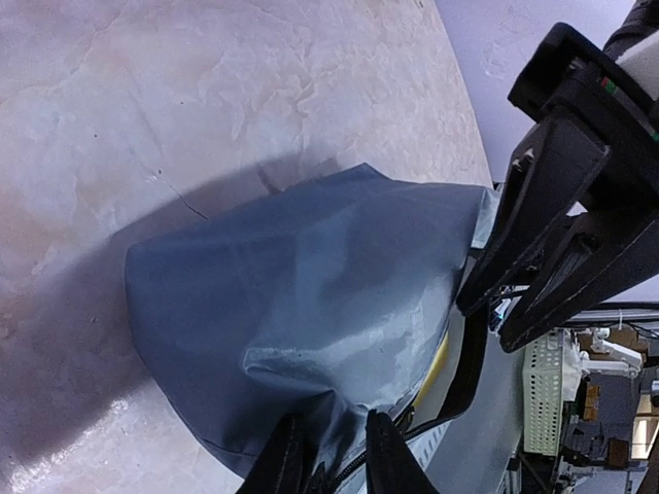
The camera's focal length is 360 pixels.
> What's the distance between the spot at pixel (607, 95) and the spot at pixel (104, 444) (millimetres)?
Approx. 215 mm.
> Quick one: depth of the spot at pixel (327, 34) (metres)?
Approx. 0.237 m.
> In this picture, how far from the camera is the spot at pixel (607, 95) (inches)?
Approx. 3.2 in.
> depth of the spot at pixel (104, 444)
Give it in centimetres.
Approx. 11.0 cm.
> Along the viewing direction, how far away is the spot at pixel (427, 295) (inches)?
Approx. 4.7 in.
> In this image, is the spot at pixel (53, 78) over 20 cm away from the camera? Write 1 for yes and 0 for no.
0
